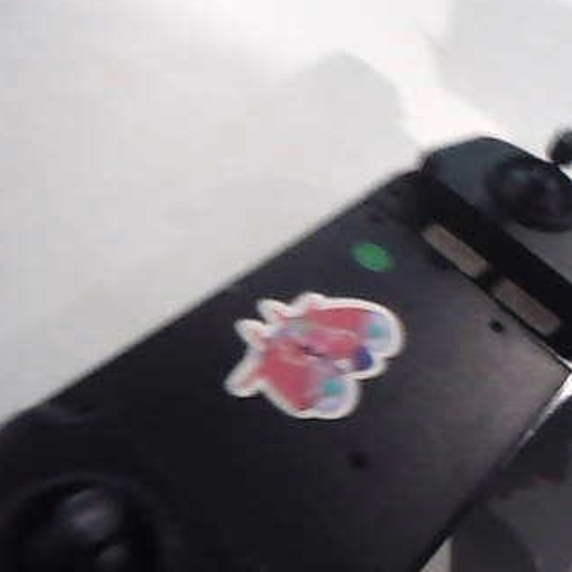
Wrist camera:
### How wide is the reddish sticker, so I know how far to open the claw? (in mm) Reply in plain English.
It's about 37 mm across.

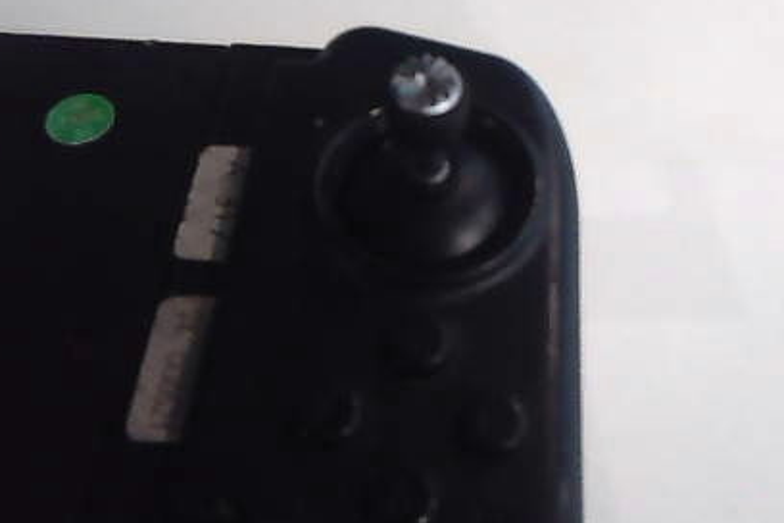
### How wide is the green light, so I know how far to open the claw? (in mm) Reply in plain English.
It's about 11 mm across.

